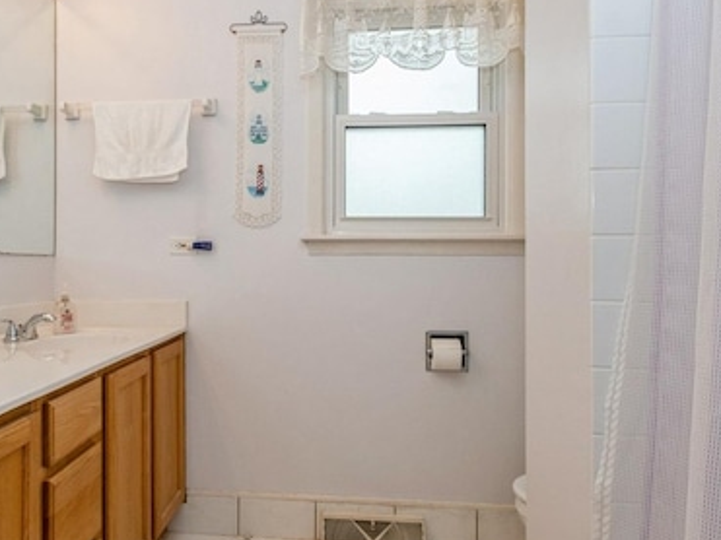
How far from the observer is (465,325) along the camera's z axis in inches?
77.5

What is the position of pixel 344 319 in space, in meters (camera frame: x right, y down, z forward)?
(-0.08, 0.19, 1.93)

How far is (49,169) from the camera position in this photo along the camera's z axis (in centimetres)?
177

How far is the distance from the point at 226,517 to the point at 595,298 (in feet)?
5.25

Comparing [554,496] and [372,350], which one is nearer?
[554,496]

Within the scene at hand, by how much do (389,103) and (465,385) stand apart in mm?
1136

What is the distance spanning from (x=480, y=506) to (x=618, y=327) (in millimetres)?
1356

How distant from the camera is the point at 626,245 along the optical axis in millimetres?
941

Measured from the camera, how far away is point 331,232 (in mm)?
1951

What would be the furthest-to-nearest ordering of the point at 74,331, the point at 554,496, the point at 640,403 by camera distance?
the point at 74,331 > the point at 554,496 > the point at 640,403

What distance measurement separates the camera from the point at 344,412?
6.33 ft

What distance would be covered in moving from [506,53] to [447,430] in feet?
4.62

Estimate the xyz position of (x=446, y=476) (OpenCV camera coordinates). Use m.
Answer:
(0.30, 0.78, 1.96)

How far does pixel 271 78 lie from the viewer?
73.9 inches

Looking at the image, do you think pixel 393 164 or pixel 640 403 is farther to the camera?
pixel 393 164

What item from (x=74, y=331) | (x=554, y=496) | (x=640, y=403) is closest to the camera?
(x=640, y=403)

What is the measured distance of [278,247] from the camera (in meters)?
1.90

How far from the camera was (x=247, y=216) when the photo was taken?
6.15 ft

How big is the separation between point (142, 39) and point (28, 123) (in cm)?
56

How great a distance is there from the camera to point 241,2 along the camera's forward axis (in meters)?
1.87

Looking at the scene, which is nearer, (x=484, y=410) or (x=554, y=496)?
(x=554, y=496)

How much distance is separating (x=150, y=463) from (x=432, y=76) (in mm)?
1763

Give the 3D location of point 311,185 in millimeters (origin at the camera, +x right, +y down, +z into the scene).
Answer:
(-205, -330, 1899)
